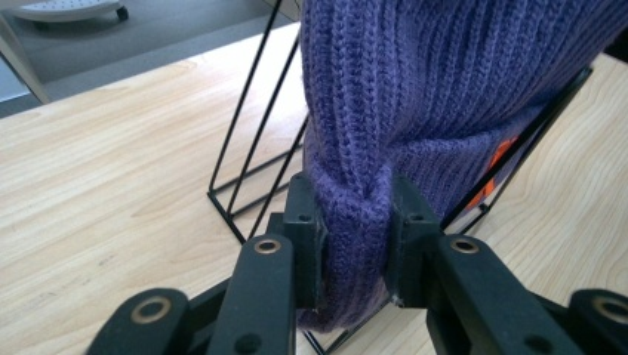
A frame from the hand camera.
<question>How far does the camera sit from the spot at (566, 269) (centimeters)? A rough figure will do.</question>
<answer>26 cm</answer>
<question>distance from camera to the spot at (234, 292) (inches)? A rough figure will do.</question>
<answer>2 in</answer>
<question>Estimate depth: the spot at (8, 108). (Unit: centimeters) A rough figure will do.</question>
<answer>107 cm</answer>
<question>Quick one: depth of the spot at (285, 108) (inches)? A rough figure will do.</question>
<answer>14 in</answer>
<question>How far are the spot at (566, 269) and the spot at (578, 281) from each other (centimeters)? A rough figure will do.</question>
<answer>1 cm</answer>
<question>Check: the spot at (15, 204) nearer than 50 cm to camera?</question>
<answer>Yes</answer>
